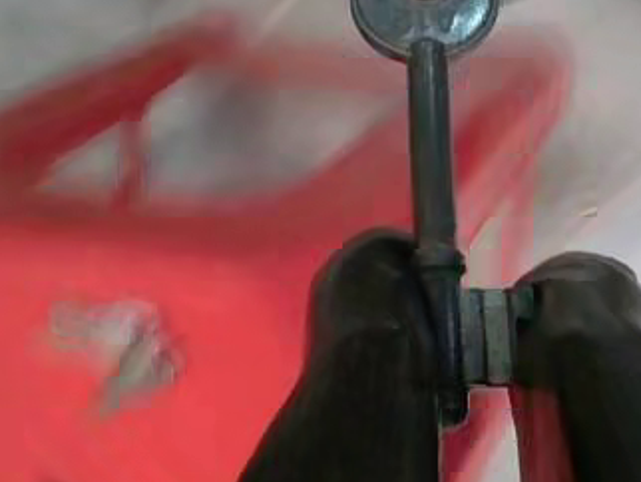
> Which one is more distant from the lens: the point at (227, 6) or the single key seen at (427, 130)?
Between the point at (227, 6) and the single key seen at (427, 130), the object deeper in the scene is the point at (227, 6).
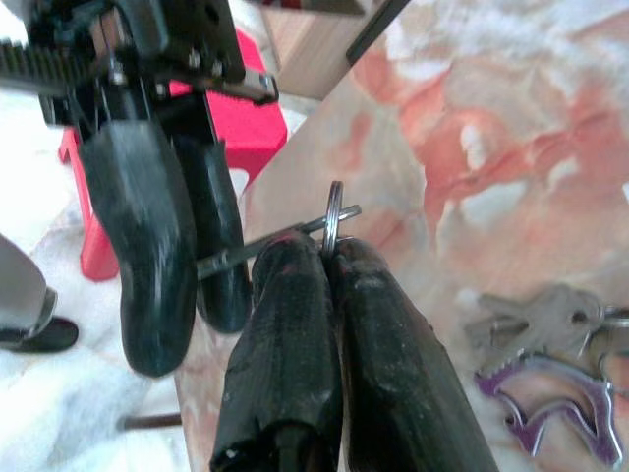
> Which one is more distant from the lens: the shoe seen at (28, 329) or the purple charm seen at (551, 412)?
Between the shoe seen at (28, 329) and the purple charm seen at (551, 412), the object deeper in the scene is the shoe.
